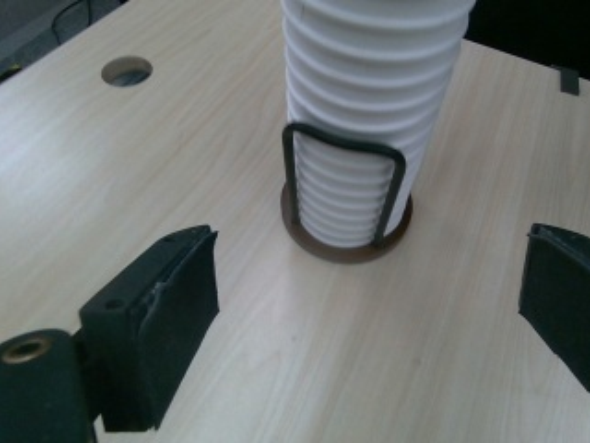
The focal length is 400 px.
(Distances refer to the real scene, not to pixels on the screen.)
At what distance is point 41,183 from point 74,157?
3.4 centimetres

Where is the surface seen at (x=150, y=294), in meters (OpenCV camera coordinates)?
(-0.025, 0.013, 0.072)

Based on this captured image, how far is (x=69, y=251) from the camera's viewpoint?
314 mm

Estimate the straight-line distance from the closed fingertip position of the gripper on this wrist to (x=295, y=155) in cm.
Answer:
12.8

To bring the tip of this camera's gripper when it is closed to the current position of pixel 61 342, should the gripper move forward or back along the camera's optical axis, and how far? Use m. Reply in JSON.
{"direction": "back", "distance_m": 0.047}

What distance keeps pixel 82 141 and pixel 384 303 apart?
299mm

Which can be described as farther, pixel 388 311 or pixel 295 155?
pixel 388 311

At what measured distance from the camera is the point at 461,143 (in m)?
0.379

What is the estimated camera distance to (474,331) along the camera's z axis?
279 mm

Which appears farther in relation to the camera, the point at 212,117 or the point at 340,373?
the point at 212,117

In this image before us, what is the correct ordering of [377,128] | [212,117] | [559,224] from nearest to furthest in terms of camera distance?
[377,128]
[559,224]
[212,117]

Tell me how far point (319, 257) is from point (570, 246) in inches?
9.07

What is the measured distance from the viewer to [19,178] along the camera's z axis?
35.1cm

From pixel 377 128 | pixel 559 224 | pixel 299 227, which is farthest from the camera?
pixel 559 224

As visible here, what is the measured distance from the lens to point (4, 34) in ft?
5.020

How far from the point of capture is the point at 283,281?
0.988ft

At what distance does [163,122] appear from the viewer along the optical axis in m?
0.388

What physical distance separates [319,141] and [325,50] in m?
0.047

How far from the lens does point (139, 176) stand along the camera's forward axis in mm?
353

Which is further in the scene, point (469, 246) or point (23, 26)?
point (23, 26)

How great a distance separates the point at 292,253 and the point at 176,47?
285 mm

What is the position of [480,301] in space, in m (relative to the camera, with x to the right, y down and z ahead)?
(0.140, 0.061, 0.291)

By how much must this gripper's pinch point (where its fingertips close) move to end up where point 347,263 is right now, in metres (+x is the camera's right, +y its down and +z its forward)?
(0.020, 0.024, 0.189)

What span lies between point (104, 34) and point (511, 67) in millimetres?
464

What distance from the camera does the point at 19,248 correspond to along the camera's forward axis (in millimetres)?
315

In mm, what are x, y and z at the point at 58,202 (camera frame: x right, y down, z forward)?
(-190, -16, 338)

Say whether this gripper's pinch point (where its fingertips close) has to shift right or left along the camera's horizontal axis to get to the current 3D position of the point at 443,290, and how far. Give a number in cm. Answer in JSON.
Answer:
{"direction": "right", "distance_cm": 9.4}
